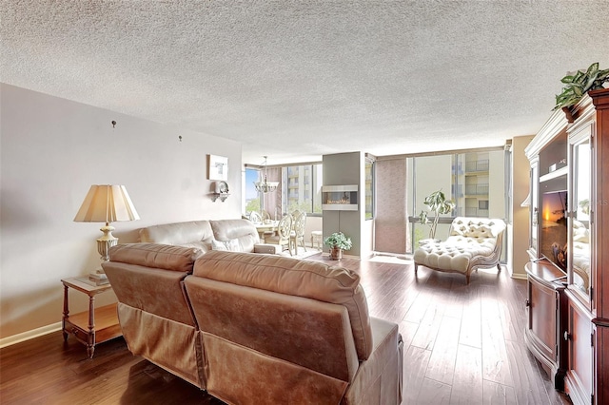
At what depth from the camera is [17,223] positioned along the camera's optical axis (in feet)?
8.56

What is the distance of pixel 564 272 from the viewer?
2172 millimetres

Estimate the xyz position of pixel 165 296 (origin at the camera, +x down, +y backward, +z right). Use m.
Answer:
(0.58, -1.74, -0.87)

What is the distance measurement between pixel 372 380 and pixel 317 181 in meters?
6.93

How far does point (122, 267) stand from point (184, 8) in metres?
1.67

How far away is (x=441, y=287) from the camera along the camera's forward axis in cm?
417

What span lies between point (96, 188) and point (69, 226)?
2.45 ft

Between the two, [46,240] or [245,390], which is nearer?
[245,390]

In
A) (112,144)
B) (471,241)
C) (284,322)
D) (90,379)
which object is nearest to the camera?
(284,322)

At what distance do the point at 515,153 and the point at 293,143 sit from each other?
12.5 feet

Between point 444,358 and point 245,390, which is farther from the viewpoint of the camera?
point 444,358

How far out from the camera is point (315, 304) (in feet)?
3.77

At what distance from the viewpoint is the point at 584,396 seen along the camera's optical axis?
1.60m

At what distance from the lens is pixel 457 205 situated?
6375mm

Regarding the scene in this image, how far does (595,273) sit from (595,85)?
1.03 m

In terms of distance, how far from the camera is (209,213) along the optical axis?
4.63m

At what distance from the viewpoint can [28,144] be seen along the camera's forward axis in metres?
2.67

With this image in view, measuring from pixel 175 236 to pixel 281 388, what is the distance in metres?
2.78

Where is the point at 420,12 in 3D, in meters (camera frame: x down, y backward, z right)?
(-1.07, -1.57, 0.65)

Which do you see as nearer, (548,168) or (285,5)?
(285,5)

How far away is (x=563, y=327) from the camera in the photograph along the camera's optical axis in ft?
6.22

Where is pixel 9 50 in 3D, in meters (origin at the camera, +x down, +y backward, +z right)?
(-1.08, -1.98, -2.09)

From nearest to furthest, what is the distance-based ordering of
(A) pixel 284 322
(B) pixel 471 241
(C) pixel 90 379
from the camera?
1. (A) pixel 284 322
2. (C) pixel 90 379
3. (B) pixel 471 241
